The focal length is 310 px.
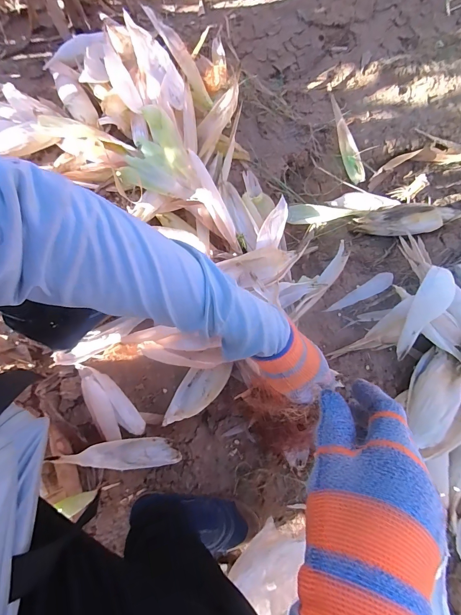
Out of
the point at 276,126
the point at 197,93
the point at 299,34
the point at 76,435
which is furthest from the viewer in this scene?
the point at 299,34

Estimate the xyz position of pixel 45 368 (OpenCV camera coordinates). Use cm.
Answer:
(-39.6, 13.0, 67.2)

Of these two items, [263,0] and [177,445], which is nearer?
[177,445]

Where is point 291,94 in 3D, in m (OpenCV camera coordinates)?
(0.160, -0.557, 0.830)

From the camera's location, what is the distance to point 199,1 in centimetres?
92.5

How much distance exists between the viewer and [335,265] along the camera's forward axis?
28.57 inches

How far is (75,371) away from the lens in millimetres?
647

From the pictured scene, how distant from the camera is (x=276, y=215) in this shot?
2.446ft

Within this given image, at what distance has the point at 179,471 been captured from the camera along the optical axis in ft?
2.02

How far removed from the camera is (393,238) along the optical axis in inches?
30.66

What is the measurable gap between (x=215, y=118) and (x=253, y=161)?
5.33 inches

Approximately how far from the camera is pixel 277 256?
674mm

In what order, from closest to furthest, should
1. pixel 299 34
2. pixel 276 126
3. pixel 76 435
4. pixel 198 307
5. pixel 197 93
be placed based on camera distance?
pixel 198 307, pixel 76 435, pixel 197 93, pixel 276 126, pixel 299 34

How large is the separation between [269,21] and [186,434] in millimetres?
1098

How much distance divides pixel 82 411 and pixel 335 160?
82.4 cm

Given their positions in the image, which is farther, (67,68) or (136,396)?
(67,68)

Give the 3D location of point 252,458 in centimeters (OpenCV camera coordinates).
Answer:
(4.4, 30.2, 62.6)

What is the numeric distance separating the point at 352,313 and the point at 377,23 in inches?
33.36

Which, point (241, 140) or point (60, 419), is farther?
point (241, 140)

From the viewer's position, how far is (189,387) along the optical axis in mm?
655

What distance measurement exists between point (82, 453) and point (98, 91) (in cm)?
78.6

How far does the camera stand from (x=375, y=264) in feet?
2.36

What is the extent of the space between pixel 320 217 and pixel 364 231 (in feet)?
0.39
